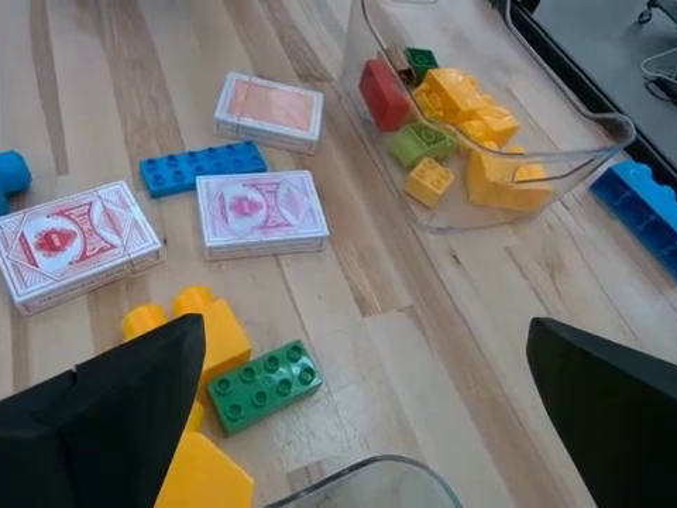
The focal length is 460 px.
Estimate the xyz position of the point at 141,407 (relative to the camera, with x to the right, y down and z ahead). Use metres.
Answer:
(-0.034, 0.026, 0.077)

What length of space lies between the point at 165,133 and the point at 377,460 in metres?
0.306

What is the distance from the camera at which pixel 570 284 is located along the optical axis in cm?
40.8

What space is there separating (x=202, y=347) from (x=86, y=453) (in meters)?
0.046

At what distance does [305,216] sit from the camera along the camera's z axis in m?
0.352

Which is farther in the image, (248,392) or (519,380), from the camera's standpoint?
(519,380)

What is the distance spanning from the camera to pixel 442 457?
296mm

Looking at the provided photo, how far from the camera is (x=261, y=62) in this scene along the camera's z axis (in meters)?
0.472

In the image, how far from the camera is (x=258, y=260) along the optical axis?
34.3 cm

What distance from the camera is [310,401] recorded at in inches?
11.61

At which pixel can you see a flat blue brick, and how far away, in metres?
[206,167], 0.365 metres

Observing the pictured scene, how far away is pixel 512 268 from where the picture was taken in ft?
1.313

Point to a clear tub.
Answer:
[481, 127]

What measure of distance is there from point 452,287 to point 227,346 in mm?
190

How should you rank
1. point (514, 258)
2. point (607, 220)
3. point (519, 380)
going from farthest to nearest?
point (607, 220)
point (514, 258)
point (519, 380)

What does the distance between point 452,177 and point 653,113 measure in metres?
2.699

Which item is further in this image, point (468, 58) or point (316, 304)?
point (468, 58)

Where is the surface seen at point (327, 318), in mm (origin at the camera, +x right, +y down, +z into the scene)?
(-8, 46, 331)

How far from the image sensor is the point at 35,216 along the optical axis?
296 mm

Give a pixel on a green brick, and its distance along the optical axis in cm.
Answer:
(267, 381), 27.7 cm
